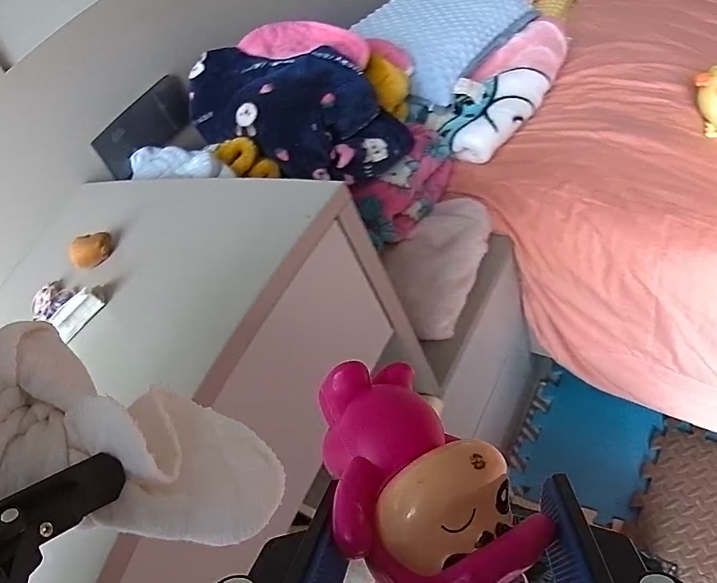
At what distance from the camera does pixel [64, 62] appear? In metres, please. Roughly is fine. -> That's 0.59 meters.
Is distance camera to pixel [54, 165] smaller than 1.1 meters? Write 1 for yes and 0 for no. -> 1
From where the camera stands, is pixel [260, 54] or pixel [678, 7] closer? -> Pretty sure it's pixel [260, 54].
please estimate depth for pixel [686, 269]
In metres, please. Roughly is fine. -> The depth is 0.58 meters.
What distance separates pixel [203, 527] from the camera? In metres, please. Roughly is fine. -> That's 0.16 meters.
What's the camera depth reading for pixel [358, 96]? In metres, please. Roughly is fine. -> Approximately 0.60 meters.
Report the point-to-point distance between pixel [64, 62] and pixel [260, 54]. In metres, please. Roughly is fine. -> My estimate is 0.29 meters.
